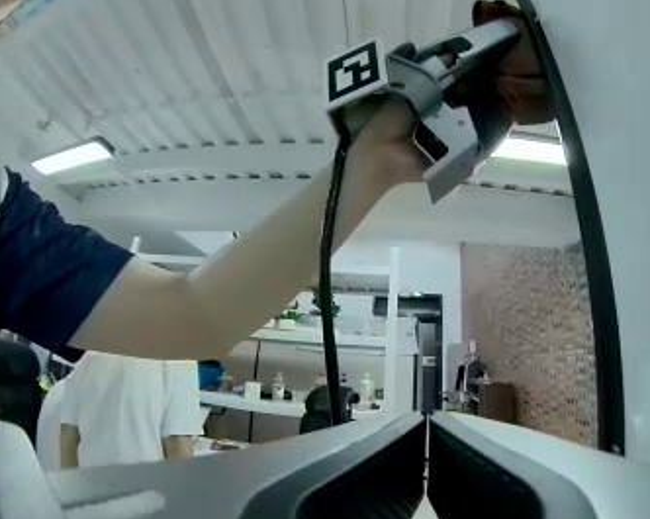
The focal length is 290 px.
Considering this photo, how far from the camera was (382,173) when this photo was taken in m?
0.267

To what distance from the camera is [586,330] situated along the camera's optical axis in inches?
72.44

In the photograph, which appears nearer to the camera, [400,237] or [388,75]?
[388,75]

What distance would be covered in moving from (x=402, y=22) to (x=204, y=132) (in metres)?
1.847

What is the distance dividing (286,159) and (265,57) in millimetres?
912

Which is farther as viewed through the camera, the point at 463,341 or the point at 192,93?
the point at 463,341

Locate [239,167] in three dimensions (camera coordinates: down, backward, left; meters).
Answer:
(-0.785, -2.639, 0.754)

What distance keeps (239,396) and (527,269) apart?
11.236 ft

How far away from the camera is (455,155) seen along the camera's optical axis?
0.220m

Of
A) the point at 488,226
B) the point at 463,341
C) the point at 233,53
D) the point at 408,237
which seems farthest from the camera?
the point at 463,341

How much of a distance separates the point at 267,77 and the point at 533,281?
3382mm

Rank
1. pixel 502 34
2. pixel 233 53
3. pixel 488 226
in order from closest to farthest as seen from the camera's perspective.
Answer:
1. pixel 502 34
2. pixel 233 53
3. pixel 488 226

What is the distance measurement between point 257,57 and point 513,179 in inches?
81.93

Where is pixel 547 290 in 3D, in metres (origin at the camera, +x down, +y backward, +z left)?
(0.335, -2.596, -2.366)

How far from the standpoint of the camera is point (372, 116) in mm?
263

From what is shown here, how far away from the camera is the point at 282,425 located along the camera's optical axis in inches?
111.51

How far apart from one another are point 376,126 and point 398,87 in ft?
0.139

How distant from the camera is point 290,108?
2102 mm

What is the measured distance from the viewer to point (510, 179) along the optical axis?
2086mm

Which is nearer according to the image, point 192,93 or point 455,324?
point 192,93

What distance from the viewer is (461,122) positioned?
8.72 inches

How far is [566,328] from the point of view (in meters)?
2.162

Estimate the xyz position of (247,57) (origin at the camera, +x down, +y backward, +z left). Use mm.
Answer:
(-1222, -1726, 540)
